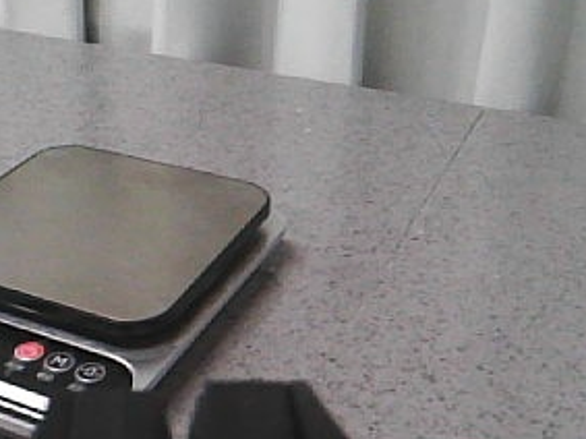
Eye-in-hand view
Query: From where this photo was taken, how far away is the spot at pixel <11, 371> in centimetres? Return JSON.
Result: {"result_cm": 39.7}
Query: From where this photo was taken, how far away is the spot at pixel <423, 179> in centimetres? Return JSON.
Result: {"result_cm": 62.4}
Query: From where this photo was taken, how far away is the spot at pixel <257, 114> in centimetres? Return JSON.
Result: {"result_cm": 69.5}
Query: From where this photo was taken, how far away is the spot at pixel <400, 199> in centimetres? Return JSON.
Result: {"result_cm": 59.8}
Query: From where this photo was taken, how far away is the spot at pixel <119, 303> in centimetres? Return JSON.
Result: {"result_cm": 42.0}
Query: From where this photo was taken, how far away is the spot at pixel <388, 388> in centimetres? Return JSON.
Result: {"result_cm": 44.5}
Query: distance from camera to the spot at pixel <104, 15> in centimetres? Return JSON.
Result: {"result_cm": 84.2}
